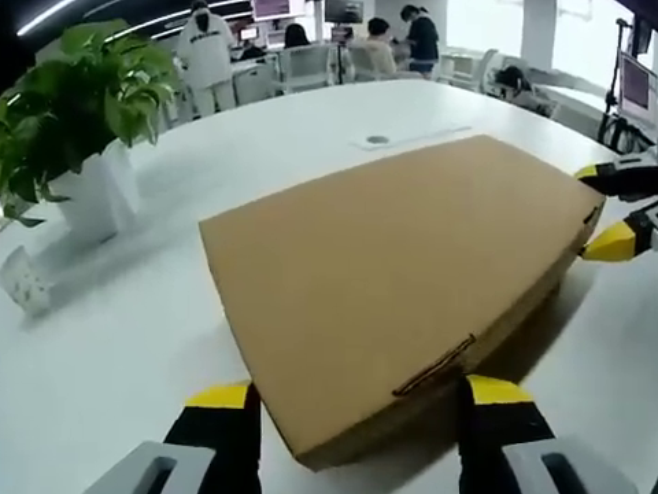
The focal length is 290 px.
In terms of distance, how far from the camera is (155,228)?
352 mm

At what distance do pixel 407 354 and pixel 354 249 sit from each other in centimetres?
6.1

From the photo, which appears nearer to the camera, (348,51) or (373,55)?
(373,55)

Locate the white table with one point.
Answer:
(108, 362)

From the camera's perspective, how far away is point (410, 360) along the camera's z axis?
93mm

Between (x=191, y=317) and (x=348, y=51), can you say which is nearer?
(x=191, y=317)

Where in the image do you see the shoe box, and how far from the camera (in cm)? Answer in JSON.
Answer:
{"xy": [402, 287], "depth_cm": 11.8}

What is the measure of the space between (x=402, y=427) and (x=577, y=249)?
0.577 feet

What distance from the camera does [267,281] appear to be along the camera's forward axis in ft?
0.423

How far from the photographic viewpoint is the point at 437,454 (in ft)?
0.447

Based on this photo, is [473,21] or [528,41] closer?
[528,41]

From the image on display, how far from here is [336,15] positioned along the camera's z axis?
285.1cm

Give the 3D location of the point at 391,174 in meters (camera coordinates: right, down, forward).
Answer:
(0.043, -0.051, 0.196)

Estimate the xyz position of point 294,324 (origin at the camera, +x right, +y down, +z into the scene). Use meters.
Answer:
(-0.014, 0.030, 0.110)

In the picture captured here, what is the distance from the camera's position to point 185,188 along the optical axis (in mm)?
429

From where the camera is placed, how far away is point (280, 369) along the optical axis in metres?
0.095

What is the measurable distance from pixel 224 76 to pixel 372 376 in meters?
2.842

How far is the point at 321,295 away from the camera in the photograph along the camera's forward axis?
0.393 ft

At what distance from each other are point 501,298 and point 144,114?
404 mm
